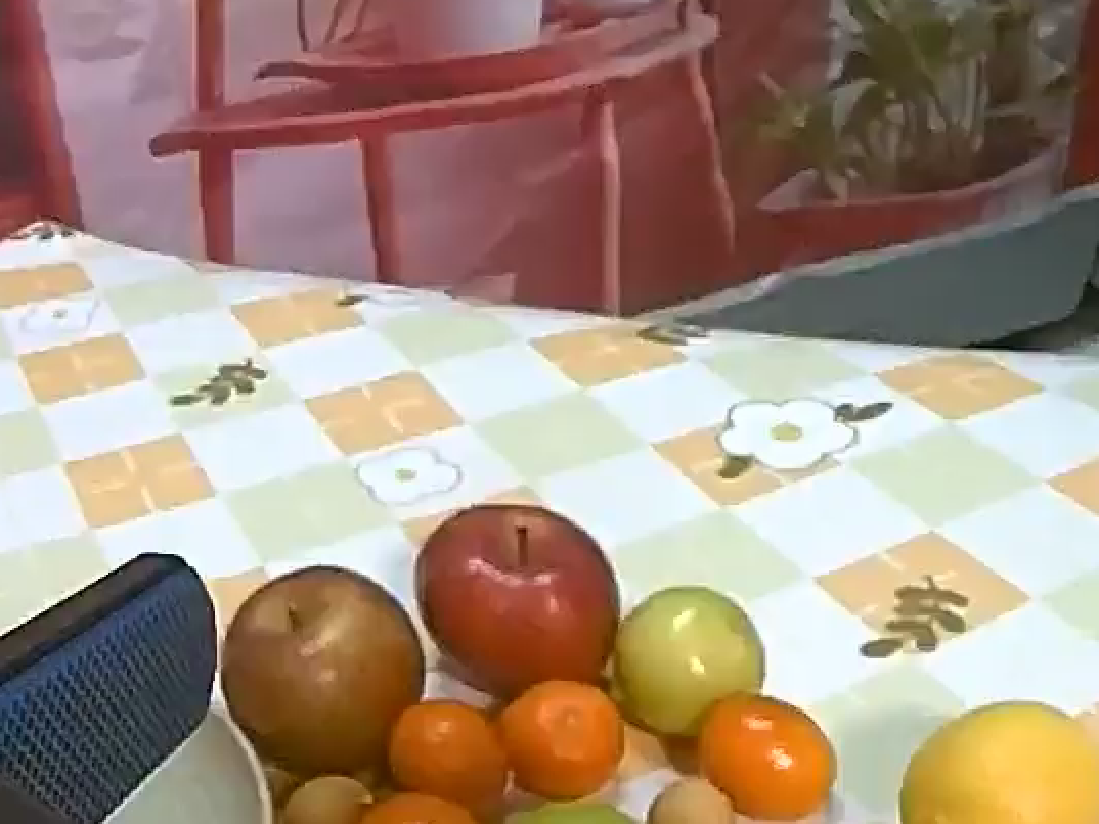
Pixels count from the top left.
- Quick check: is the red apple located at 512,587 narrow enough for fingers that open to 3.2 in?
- Yes.
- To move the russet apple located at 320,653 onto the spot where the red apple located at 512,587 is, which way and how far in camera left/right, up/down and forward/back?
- Right by 2.2 in / up by 0.6 in / forward by 1.2 in.
